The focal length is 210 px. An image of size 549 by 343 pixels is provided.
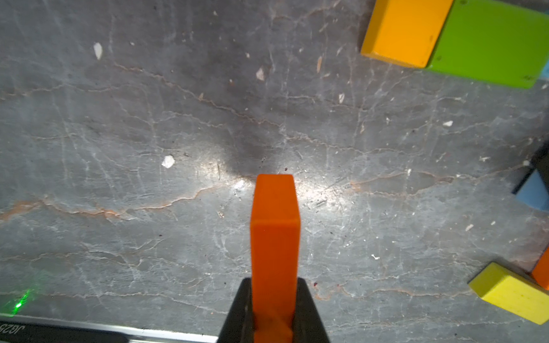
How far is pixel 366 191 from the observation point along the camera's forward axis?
146 mm

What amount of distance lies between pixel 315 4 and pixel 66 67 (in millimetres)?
126

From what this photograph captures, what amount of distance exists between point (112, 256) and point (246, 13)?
17.0 cm

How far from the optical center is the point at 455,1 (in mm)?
94

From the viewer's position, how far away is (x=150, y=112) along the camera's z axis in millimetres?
115

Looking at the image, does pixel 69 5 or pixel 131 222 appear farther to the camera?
pixel 131 222

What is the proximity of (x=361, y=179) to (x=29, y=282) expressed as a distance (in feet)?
0.810

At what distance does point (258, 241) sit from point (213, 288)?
13.2cm

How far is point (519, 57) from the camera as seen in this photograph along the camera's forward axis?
0.106 m

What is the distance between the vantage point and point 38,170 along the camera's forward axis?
122 millimetres

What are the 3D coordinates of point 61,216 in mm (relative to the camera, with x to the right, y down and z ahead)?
(-136, 27, 135)

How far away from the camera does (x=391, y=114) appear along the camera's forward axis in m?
0.126

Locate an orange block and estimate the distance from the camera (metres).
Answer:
[274, 223], 0.063 metres

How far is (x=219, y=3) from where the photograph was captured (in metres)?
0.099

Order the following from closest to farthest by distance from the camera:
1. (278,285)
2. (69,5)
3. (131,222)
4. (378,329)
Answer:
(278,285) < (69,5) < (131,222) < (378,329)

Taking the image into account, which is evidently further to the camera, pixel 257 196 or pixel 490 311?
pixel 490 311

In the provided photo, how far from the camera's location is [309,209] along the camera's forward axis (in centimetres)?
14.7

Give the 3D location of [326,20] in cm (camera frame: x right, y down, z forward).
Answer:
(2.6, -7.0, 10.5)
